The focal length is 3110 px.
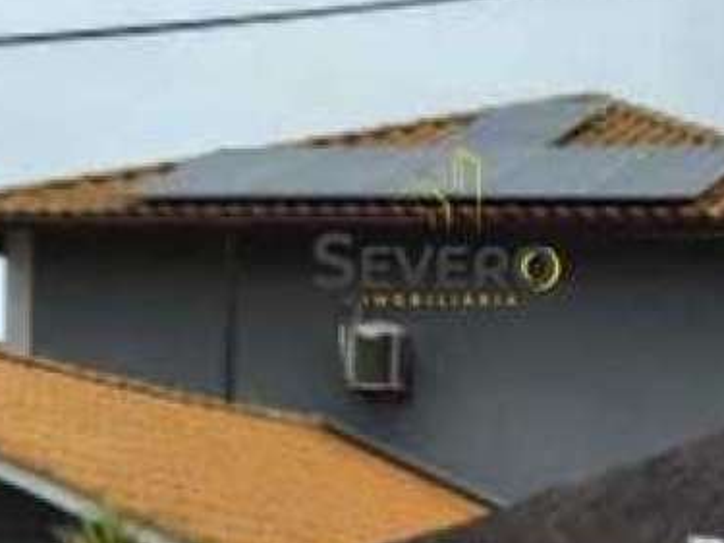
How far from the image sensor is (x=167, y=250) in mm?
23934

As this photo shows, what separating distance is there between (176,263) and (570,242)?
3.20 meters

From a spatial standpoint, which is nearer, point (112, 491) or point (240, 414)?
point (112, 491)

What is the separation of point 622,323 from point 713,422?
0.99m

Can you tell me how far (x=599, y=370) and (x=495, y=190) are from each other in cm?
154

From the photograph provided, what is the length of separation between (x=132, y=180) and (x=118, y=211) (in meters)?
1.31

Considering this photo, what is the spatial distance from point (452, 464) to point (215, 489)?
5647 mm

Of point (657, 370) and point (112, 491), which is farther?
point (657, 370)

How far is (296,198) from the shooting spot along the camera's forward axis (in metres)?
23.1

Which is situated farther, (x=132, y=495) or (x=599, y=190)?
(x=599, y=190)

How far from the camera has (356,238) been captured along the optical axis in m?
23.2

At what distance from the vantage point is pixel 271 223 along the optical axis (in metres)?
23.1

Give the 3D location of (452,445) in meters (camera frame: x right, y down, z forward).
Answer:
(0.68, 1.30, 23.22)

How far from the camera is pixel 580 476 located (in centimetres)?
2265

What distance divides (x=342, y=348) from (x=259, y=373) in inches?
33.9

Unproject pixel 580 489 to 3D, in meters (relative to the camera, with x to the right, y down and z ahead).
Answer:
(0.88, 0.88, 12.56)

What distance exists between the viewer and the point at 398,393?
2321 cm

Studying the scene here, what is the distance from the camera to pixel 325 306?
2355cm

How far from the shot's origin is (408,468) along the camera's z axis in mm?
22886

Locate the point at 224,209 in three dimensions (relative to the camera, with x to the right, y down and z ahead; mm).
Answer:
(-1018, -459, 23120)

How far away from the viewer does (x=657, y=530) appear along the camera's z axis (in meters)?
12.0

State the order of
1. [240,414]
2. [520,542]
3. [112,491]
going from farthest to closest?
[240,414] → [112,491] → [520,542]

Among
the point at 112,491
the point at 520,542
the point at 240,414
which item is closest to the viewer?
the point at 520,542
